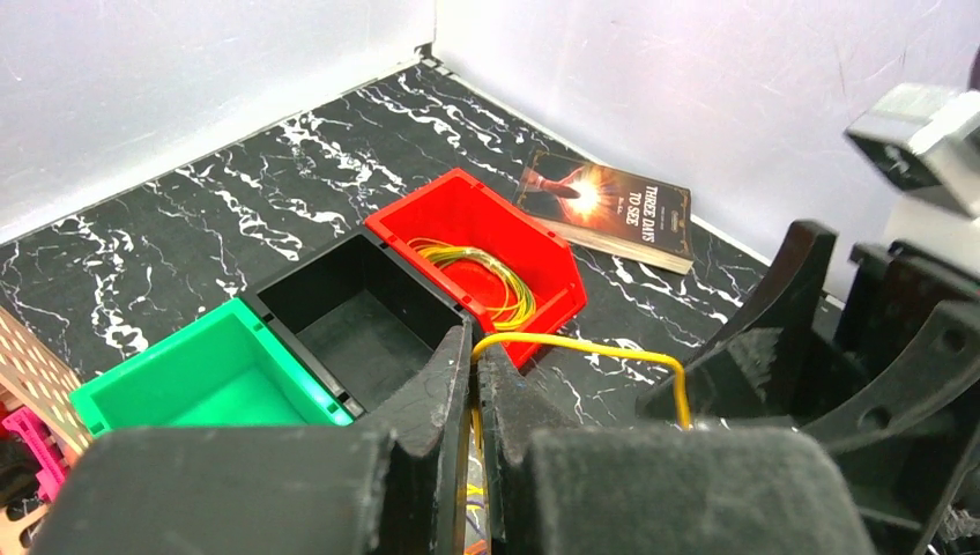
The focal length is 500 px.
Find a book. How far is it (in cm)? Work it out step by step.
Position in the image: (614, 211)
Opposite edges: (518, 184), (690, 233)
Span in the image = sqrt((690 - 518)^2 + (233 - 184)^2) = 179 px
Physical span ≈ 20.8 cm
Depth = focal length * physical span / span in the image = 500 * 20.8 / 179 = 58.1 cm
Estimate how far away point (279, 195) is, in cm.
56.2
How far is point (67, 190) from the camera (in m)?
0.516
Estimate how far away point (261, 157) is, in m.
0.600
